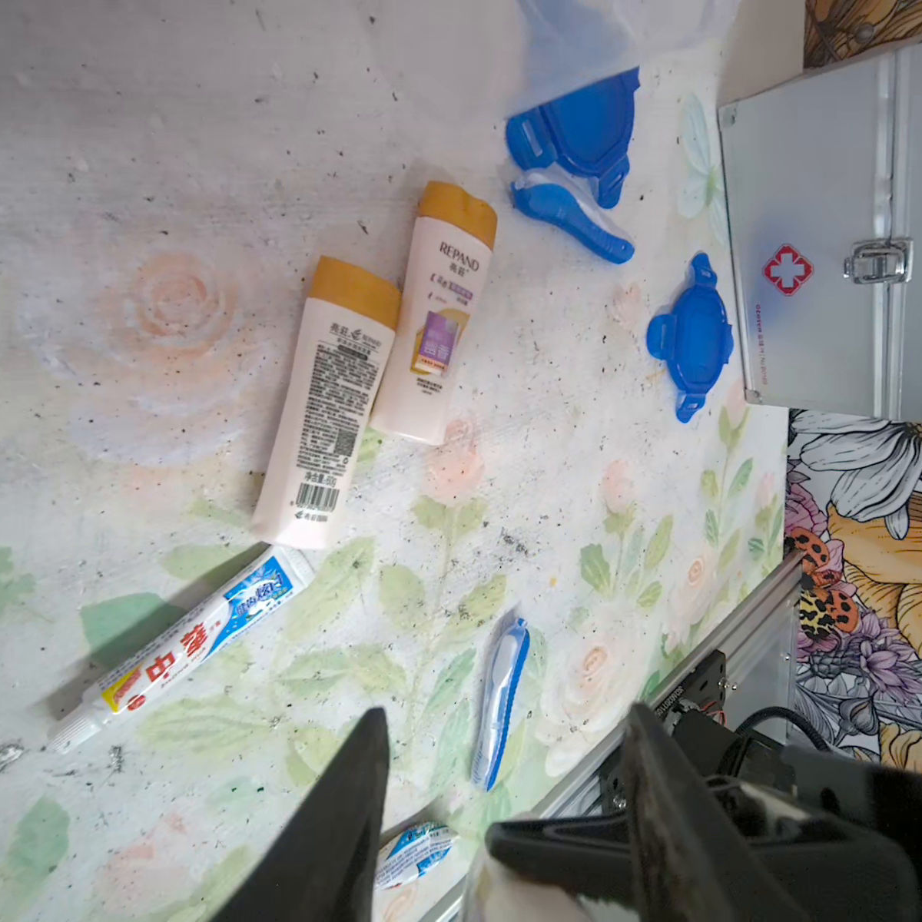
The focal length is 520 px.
[request] Let's figure out how wide the bottle near (452, 241) is. (Unit: mm) Format: JSON
[reply] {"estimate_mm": 33}
[request] Whats the length of the bottle near (452, 241)
(Unit: mm) Format: JSON
[reply] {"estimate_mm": 118}
[request] what is distance of the bottle near (452, 241) to the camera
(Unit: mm) Format: JSON
[reply] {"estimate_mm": 254}
